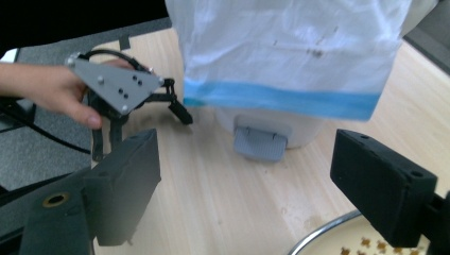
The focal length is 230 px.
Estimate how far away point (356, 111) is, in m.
0.149
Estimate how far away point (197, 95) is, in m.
0.194
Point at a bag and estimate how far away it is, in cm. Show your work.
Location: (291, 55)
Opposite edges: (184, 60), (393, 60)
Span in the image = 393 - 184 = 209 px
Actual span ≈ 14.1 cm
Distance from the camera = focal length * actual span / span in the image = 230 * 14.1 / 209 = 15.5 cm
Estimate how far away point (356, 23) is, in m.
0.133
